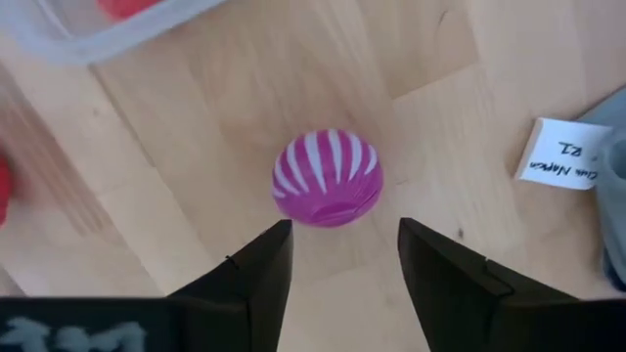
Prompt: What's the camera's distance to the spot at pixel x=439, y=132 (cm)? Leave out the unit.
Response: 17.8

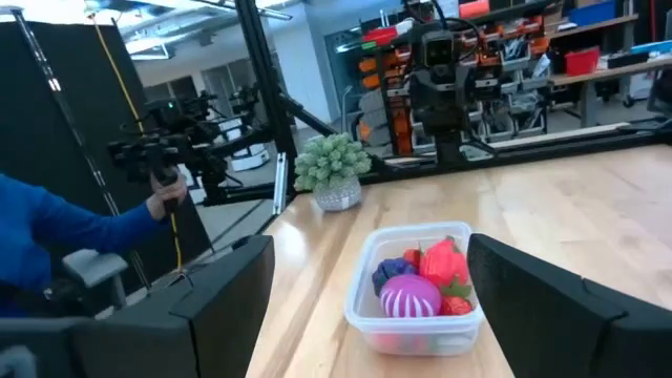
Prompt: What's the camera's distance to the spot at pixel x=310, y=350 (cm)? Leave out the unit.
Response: 34.0

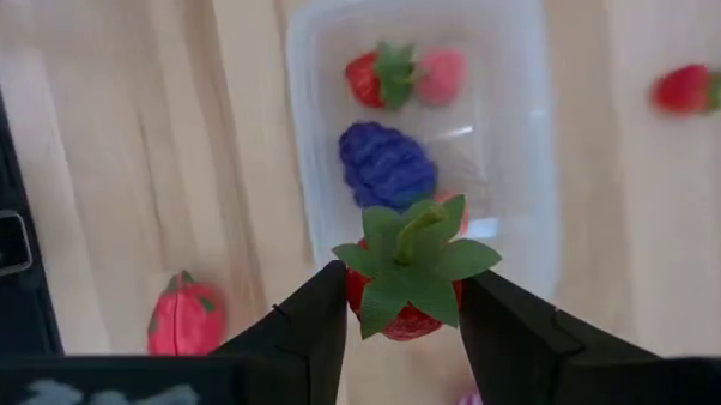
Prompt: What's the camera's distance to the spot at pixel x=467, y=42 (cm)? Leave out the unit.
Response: 23.2

